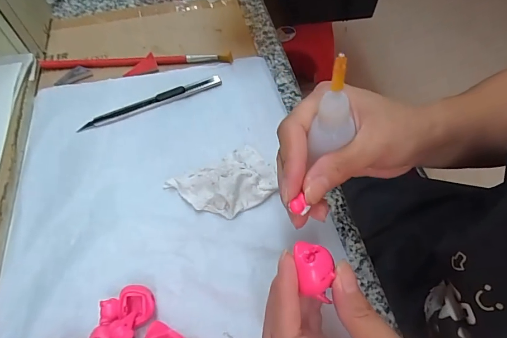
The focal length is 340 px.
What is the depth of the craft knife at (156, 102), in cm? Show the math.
Opposite edges: (83, 125), (220, 79)
Actual size parallel to the image plane ~ 13.9 cm
Size in pixels = sqrt((220 - 83)**2 + (125 - 79)**2) = 145 px
Depth = focal length * actual size / size in pixels = 340 * 13.9 / 145 = 32.6 cm
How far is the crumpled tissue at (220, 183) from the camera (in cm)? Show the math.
Opposite edges: (186, 202), (272, 165)
Actual size parallel to the image plane ~ 7.5 cm
Size in pixels = sqrt((272 - 186)**2 + (202 - 165)**2) = 94 px
Depth = focal length * actual size / size in pixels = 340 * 7.5 / 94 = 27.1 cm
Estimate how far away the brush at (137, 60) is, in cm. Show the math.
Opposite edges: (39, 65), (232, 58)
Actual size parallel to the image plane ~ 20.3 cm
Size in pixels = sqrt((232 - 39)**2 + (65 - 58)**2) = 193 px
Depth = focal length * actual size / size in pixels = 340 * 20.3 / 193 = 35.8 cm
